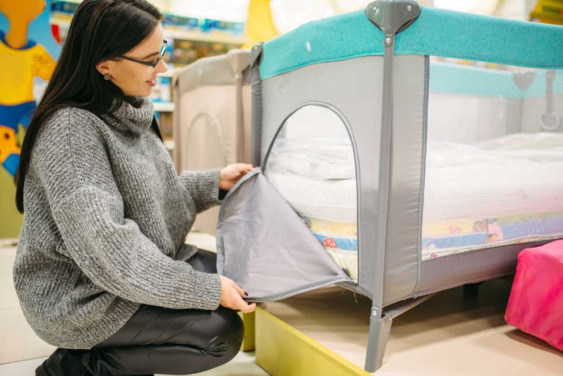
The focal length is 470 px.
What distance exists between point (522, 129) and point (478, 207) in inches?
10.5

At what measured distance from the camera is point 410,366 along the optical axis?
1.07 m

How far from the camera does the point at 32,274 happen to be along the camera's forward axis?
3.30 feet

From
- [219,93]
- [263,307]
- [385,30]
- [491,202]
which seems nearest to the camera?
[385,30]

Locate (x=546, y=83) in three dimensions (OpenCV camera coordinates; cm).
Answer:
(69, -27, 123)

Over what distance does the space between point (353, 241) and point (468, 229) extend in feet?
0.91

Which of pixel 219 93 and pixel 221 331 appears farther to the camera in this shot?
pixel 219 93

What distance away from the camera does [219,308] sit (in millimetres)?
1112

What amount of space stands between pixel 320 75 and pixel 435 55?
29cm

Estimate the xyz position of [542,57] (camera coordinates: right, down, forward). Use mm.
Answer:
(654, -327, 1189)

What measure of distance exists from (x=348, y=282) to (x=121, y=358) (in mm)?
539

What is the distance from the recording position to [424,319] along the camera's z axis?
137 cm

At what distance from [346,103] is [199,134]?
1.26 m

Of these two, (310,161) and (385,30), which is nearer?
(385,30)

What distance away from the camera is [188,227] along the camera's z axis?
1.30m

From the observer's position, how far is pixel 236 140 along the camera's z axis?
1854 mm

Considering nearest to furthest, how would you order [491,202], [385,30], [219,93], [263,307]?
1. [385,30]
2. [491,202]
3. [263,307]
4. [219,93]

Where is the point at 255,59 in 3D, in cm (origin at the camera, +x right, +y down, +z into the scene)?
(-8, -40, 149)

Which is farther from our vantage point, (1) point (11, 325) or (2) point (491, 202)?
(1) point (11, 325)

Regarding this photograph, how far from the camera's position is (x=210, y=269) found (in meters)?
1.32

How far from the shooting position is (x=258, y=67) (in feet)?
4.94

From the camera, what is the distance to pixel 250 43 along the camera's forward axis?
3884 mm

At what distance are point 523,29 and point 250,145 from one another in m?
0.84
